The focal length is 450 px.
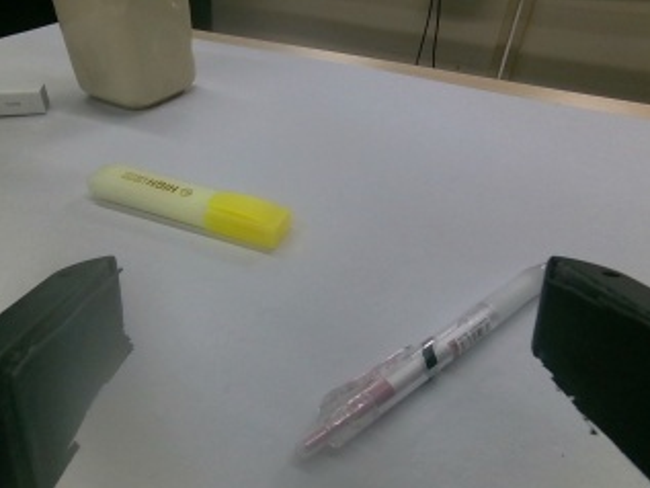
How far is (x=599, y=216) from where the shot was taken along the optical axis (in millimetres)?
261

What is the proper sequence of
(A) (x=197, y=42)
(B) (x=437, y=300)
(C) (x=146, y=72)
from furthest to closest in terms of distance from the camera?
(A) (x=197, y=42), (C) (x=146, y=72), (B) (x=437, y=300)

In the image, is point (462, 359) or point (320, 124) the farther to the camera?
point (320, 124)

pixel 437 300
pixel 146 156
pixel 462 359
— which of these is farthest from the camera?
pixel 146 156

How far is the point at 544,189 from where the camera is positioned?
280 mm

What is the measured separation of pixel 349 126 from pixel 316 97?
0.059m

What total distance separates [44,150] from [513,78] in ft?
4.774

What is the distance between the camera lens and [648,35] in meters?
1.263

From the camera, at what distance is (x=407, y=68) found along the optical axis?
51.8 centimetres

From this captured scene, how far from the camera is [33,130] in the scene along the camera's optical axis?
31.2cm

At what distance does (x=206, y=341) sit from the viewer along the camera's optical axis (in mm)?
177

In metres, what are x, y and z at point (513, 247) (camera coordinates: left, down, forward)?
(-0.095, 0.002, 0.235)

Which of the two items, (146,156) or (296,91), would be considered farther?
(296,91)

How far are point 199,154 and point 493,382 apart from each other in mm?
221

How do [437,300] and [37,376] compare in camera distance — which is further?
[437,300]

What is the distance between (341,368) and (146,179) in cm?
15.0

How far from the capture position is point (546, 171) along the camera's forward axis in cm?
29.8

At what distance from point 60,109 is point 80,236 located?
0.183m

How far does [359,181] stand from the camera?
277 mm

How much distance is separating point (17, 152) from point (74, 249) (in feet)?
0.422

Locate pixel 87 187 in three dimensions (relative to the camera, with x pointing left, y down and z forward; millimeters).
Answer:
(144, -34, 257)

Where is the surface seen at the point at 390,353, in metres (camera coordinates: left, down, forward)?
(-0.025, 0.043, 0.178)

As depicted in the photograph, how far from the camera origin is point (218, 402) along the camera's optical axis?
0.513 feet
